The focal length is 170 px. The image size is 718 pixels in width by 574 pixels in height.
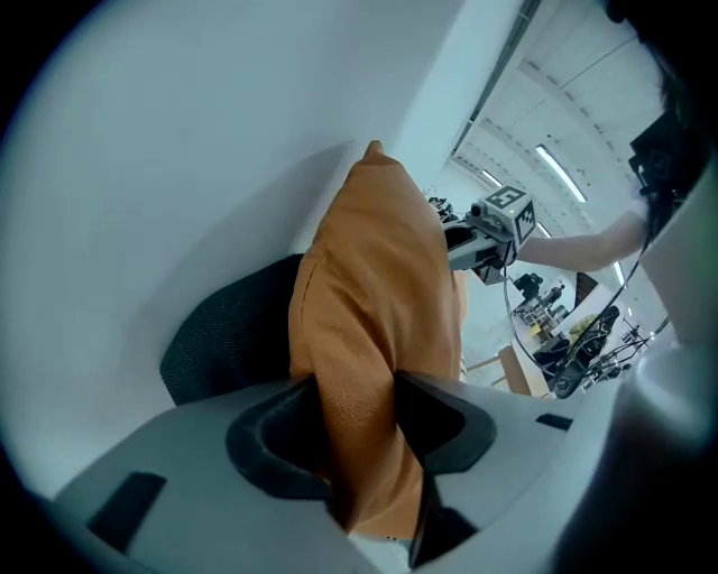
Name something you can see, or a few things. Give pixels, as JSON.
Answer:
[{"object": "pillow", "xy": [376, 280]}, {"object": "dark mesh panel", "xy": [230, 326]}]

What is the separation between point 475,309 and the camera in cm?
271.0

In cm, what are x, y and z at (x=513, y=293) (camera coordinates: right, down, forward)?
(308.2, 12.1, 271.6)

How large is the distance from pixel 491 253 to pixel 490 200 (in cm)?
9.8

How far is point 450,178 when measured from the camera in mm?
4212

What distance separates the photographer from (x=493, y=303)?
262.3 cm

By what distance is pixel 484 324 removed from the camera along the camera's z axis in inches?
103.43

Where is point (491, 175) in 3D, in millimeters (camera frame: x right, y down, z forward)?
(3803, -3227, 3604)

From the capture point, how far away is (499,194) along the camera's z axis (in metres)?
0.23

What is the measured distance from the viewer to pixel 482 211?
9.41 inches

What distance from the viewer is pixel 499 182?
3600 millimetres

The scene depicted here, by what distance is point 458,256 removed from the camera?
0.733 ft
